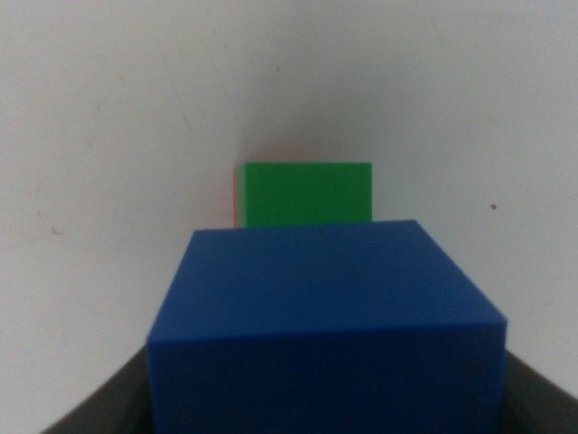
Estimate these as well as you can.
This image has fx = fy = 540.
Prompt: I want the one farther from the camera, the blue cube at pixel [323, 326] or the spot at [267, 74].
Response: the spot at [267, 74]

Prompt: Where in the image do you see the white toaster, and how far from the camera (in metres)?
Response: white toaster not found

